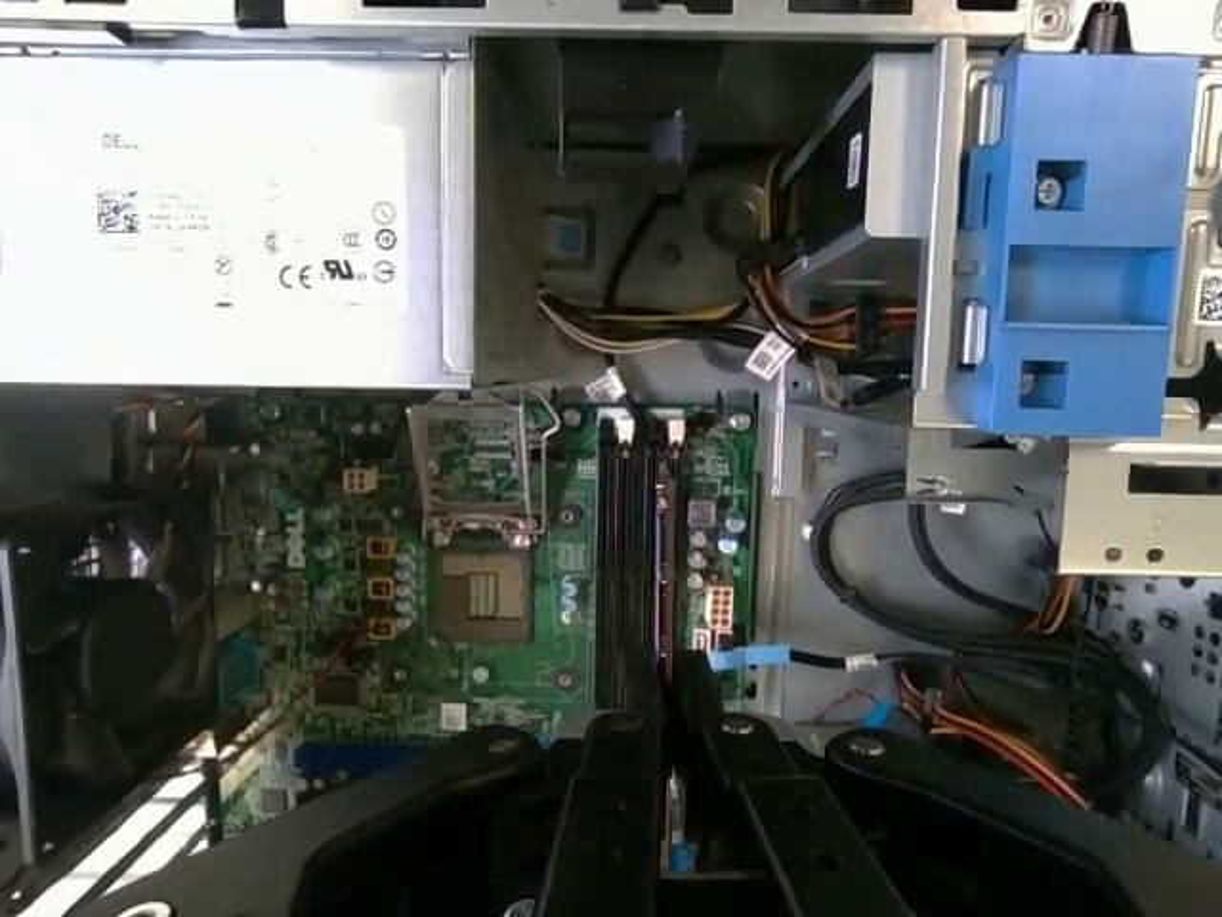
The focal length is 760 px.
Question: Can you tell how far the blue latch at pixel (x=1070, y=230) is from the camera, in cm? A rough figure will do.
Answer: I'd estimate 16 centimetres.

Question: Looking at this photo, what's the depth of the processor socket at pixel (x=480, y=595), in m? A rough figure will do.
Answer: That's 0.33 metres.

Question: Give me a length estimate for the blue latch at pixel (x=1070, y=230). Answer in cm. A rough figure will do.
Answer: Around 8 centimetres long.

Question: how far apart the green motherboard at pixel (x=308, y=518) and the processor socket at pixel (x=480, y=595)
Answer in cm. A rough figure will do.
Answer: It's about 8 centimetres.

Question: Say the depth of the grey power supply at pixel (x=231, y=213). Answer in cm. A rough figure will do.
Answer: Somewhere near 18 centimetres.

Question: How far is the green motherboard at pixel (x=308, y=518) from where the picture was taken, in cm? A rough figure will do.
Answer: 33 centimetres from the camera.

